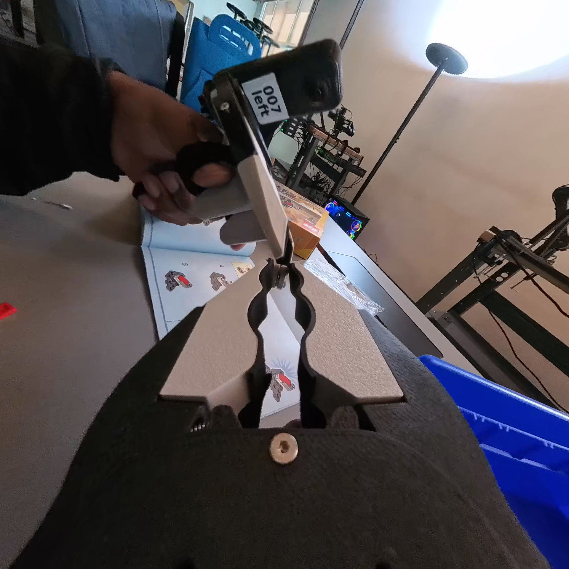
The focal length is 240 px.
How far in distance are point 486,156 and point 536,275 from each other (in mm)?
1185

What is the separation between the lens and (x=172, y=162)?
19.2 cm

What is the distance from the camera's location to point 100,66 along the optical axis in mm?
173

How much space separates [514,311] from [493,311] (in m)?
0.11

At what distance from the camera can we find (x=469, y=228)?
7.088 feet

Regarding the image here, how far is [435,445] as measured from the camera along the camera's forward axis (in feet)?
0.18

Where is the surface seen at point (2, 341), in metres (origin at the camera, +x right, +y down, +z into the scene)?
(-0.163, 0.033, 0.138)

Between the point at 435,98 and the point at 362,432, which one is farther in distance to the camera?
the point at 435,98

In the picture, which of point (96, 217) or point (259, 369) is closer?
point (259, 369)

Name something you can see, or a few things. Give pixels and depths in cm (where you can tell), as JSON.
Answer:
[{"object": "table", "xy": [77, 292], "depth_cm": 18.0}, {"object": "open instruction booklet", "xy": [188, 268], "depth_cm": 25.3}, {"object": "clear plastic bag", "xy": [341, 284]}]

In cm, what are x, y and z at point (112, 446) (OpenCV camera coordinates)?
(-3.8, 3.6, 5.3)

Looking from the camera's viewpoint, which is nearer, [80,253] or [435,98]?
[80,253]

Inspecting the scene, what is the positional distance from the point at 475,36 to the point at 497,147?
3.685 feet

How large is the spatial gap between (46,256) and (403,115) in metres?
3.54

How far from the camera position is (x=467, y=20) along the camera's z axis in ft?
7.40

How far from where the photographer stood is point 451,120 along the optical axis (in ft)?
7.66

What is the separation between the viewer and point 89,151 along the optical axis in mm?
192

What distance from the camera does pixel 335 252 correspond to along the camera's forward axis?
1.645 ft
